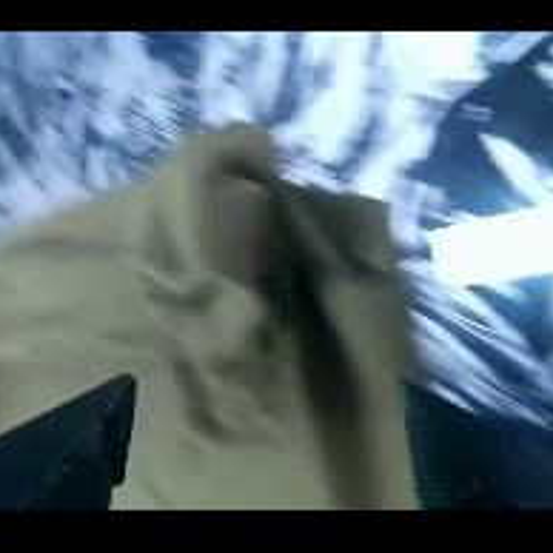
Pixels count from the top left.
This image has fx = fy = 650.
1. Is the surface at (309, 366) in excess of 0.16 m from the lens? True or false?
True
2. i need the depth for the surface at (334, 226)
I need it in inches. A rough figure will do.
Roughly 11 in
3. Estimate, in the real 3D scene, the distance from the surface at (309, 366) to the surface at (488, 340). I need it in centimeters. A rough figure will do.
Roughly 8 cm
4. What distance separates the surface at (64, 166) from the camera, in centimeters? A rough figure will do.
Roughly 38 cm
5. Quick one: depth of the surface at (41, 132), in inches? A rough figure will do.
Roughly 15 in
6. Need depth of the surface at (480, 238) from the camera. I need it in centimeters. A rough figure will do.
Roughly 24 cm
